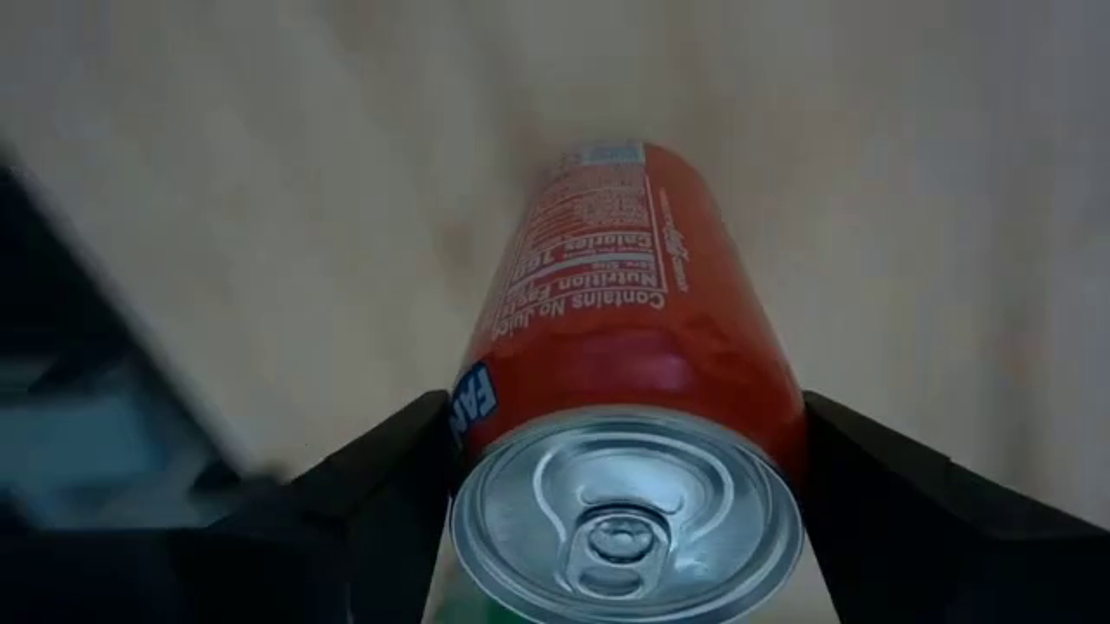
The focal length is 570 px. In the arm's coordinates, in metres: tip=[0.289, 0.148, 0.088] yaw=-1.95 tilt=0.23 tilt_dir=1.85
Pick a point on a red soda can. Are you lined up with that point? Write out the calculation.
Red soda can: pixel (628, 389)
Going straight down, the gripper lands at: (616, 412)
Offset right in the picture ~ 0.003 m
Offset up in the picture ~ 0.026 m
Picture right, in the arm's axes = (cos(yaw), sin(yaw)) = (cos(-1.95), sin(-1.95)) = (-0.370, -0.929)
Picture up, in the arm's axes = (-sin(yaw), cos(yaw)) = (0.929, -0.370)
Move = offset right * picture right + offset up * picture up = 0.003 * (-0.370, -0.929) + 0.026 * (0.929, -0.370) = (0.023, -0.012) m
Target = tip + move = (0.289, 0.148) + (0.023, -0.012) = (0.312, 0.136) m
Length of the move = sqrt(0.023**2 + (-0.012)**2) = 0.026 m
Lined up (within 0.02 m)? 0.026 >= 0.02, so no
